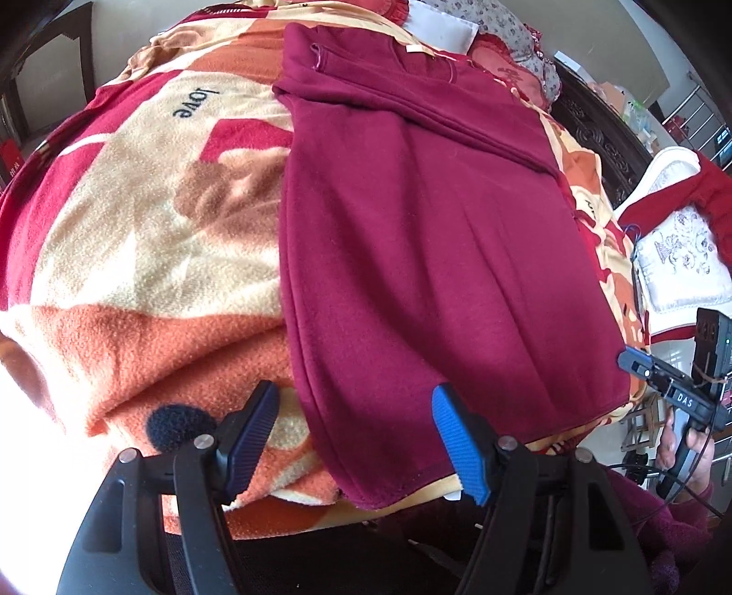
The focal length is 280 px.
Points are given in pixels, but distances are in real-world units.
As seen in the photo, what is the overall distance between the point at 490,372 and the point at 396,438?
7.4 centimetres

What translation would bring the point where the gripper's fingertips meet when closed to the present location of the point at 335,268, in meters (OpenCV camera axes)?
(-0.008, -0.056, 0.000)

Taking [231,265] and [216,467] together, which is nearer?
[216,467]

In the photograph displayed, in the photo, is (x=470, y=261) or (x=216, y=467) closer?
(x=216, y=467)

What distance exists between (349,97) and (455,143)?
4.82 inches

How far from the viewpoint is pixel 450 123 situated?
238 mm

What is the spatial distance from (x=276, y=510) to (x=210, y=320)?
3.86 inches

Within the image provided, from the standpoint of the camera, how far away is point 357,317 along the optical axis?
124 mm

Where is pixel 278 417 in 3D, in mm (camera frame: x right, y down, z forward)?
(-32, 44, 110)

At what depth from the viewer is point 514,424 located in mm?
142

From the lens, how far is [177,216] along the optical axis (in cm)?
13.3

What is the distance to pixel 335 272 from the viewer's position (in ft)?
0.426

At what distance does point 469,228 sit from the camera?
0.191 m

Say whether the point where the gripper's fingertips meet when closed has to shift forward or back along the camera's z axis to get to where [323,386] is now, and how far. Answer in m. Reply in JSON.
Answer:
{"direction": "back", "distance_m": 0.021}

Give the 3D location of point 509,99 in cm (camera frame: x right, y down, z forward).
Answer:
(24.8, -33.9, 29.5)

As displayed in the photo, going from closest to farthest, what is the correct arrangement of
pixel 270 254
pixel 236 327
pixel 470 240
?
1. pixel 236 327
2. pixel 270 254
3. pixel 470 240

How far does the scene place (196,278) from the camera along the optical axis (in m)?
0.114

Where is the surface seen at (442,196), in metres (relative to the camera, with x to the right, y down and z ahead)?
(0.070, -0.092, 0.201)

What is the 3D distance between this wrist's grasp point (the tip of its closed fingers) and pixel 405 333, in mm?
36

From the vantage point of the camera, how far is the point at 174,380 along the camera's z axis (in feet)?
0.325

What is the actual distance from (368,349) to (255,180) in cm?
13.0

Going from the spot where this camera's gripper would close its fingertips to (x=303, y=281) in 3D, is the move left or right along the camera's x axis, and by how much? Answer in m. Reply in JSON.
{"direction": "left", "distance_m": 0.022}

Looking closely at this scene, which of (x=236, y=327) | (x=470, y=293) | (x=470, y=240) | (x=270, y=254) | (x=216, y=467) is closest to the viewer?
(x=216, y=467)

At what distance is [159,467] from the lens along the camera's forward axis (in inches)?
2.44

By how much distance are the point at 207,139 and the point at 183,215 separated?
7.5 centimetres

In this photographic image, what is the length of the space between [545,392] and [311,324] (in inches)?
6.45

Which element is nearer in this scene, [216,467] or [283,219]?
[216,467]
